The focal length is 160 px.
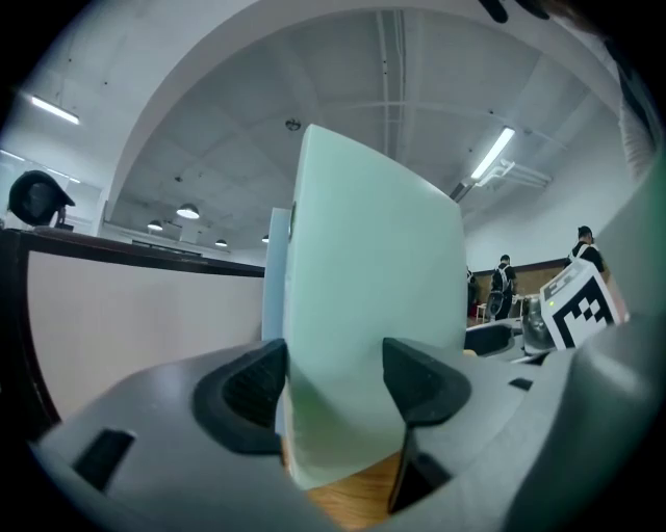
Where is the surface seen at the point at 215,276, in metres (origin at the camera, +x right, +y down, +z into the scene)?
(-0.201, 0.022, 0.230)

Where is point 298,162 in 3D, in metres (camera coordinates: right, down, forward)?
(-0.818, -2.337, 3.186)

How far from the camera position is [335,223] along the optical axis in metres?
0.097

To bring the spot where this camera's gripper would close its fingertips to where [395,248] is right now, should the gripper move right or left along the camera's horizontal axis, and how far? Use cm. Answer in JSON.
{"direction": "right", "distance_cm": 3.8}

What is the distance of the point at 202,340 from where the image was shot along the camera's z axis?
196mm

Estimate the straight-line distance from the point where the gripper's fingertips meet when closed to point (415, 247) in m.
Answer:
0.089

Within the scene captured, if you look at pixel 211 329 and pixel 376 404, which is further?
pixel 211 329

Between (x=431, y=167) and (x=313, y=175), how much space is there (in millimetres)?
3928

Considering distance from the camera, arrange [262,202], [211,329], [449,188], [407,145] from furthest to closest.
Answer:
[262,202] > [449,188] > [407,145] > [211,329]

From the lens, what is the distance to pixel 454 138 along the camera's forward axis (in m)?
1.844

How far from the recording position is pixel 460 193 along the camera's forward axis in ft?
8.122

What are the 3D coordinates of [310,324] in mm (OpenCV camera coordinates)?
(-13, 34, 85)

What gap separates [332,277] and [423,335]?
93 millimetres

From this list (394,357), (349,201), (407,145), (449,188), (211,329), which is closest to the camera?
(394,357)

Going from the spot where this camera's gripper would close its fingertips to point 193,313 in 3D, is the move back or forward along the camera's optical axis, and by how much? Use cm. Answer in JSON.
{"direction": "forward", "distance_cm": 7.6}

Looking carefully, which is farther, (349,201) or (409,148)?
(409,148)

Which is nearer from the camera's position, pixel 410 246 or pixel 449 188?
pixel 410 246

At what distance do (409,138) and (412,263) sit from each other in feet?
10.608

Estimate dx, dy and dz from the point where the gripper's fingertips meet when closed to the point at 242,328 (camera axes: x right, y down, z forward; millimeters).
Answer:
(-198, 83, 178)

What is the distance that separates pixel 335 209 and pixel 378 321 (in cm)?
8.0

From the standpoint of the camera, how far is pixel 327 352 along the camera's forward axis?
0.087 meters

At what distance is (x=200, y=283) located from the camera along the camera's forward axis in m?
0.201

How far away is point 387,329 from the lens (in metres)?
0.103

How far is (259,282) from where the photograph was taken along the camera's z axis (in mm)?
341

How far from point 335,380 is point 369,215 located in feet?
0.373

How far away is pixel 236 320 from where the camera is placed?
273 mm

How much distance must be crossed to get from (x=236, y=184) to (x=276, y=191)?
1.165m
